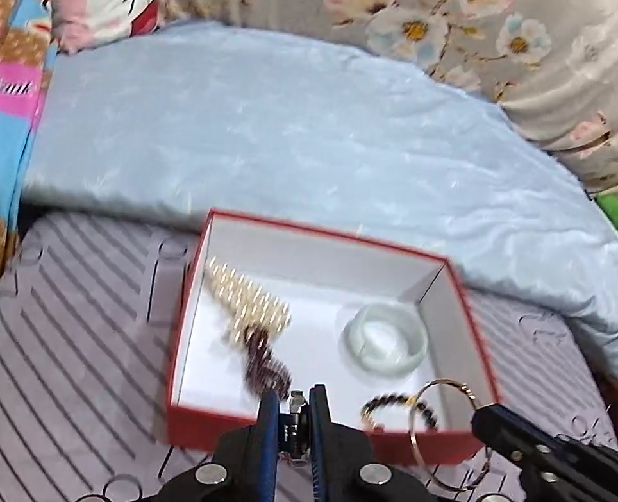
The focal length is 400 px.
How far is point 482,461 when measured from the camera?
0.278 m

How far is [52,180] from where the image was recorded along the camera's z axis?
13.33 inches

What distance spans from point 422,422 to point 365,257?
157 mm

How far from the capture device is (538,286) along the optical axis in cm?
46.2

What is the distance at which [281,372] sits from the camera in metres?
0.291

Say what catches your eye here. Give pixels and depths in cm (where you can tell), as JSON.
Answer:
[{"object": "thin gold bangle", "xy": [411, 423]}, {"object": "red box", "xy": [216, 431]}, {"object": "folded light blue quilt", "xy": [293, 136], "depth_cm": 54.0}, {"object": "black bead bracelet", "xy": [389, 402]}, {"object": "silver watch band", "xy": [293, 431]}, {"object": "pale jade bangle", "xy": [357, 338]}]

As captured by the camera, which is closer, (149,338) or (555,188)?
(149,338)

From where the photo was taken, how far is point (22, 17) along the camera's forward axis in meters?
0.461

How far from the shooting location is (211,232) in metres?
0.337

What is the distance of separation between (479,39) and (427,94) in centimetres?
26.5

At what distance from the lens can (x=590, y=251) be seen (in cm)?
64.1

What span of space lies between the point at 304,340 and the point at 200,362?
0.091 meters

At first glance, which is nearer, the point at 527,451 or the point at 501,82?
the point at 527,451

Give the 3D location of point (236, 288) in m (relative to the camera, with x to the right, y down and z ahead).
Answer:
(-0.061, 0.031, 0.325)

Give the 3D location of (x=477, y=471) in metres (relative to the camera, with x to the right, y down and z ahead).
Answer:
(0.143, 0.179, 0.270)

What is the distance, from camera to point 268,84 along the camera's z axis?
2.253 feet

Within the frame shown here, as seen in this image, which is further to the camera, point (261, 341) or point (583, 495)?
point (261, 341)

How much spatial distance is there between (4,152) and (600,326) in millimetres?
827
